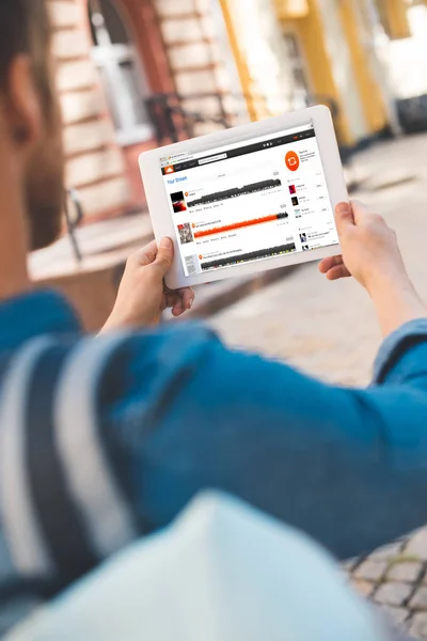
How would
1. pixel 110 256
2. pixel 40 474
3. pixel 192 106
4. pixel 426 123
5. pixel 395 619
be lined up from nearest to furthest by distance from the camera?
pixel 40 474 → pixel 395 619 → pixel 110 256 → pixel 192 106 → pixel 426 123

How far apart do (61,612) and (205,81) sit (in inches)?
365

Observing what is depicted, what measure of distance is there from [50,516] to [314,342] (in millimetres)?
3375

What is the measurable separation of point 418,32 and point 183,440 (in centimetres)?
1623

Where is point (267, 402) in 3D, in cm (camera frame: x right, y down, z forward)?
(3, 5, 48)

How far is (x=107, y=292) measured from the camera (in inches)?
156

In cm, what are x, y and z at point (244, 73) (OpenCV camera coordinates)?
(41, -319, 1033)

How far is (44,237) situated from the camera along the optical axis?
0.60 metres

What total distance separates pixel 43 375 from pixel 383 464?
0.23m

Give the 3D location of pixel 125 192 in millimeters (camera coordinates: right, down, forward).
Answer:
(-849, -1230, 7719)

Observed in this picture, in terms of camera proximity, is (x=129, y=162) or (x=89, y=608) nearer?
(x=89, y=608)

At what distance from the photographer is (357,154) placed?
1307cm

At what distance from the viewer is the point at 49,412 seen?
1.44ft

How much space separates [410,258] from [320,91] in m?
9.03

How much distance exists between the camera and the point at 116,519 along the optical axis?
1.48 ft

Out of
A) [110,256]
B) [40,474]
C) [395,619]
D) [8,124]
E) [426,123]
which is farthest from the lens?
[426,123]

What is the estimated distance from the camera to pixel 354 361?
3264 millimetres

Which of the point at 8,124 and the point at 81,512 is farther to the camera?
the point at 8,124

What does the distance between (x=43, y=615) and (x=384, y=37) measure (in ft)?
52.1

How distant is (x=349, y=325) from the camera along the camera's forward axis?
3904 mm

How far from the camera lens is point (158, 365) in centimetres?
47

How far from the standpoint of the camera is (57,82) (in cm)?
58

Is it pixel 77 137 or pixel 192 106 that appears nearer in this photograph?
pixel 77 137
